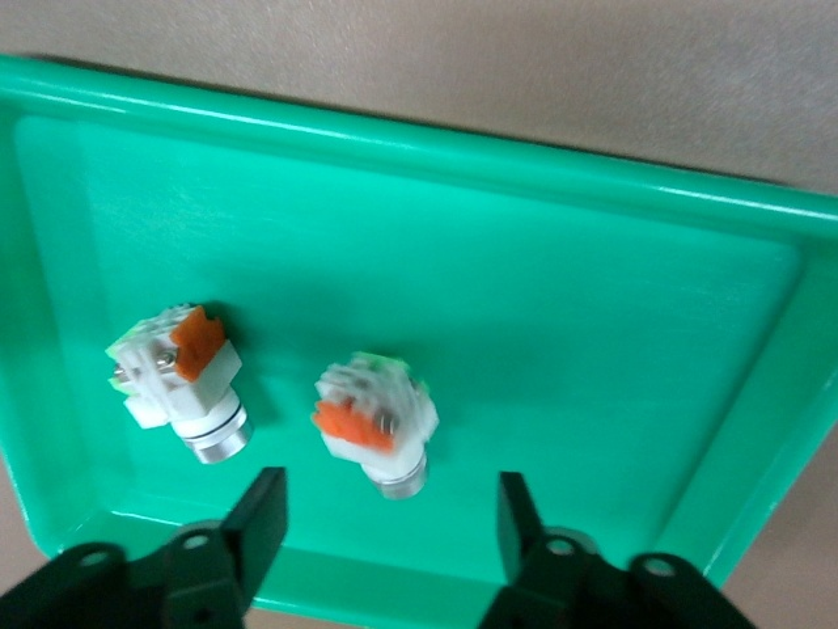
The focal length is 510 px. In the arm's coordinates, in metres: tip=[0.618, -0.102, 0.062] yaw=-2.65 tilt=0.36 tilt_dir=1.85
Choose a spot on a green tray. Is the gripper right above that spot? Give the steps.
Green tray: pixel (563, 290)
Going straight down, the gripper lands at: (402, 443)
Error right in the picture ≈ 0.061 m
Error up in the picture ≈ 0.052 m
Picture right, in the arm's axes = (cos(yaw), sin(yaw)) = (cos(-2.65), sin(-2.65)) = (-0.882, -0.472)
Picture up, in the arm's axes = (-sin(yaw), cos(yaw)) = (0.472, -0.882)
Move = error right * picture right + error up * picture up = 0.061 * (-0.882, -0.472) + 0.052 * (0.472, -0.882) = (-0.029, -0.075) m
Target = tip + move = (0.618, -0.102) + (-0.029, -0.075) = (0.589, -0.177) m
Distance to move = sqrt((-0.029)^2 + (-0.075)^2) = 0.080 m
Lined up (within 0.02 m)? 0.080 >= 0.02, so no
